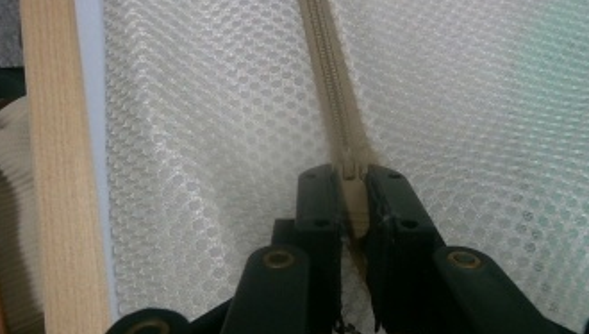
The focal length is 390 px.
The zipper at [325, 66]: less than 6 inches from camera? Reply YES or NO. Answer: YES
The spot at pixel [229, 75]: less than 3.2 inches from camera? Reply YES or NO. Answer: NO
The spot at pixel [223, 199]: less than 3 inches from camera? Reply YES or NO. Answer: NO
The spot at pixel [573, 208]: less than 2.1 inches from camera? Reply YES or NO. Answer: NO
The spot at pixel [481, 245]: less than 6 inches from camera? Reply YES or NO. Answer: YES
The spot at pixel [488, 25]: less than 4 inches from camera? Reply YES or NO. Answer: NO
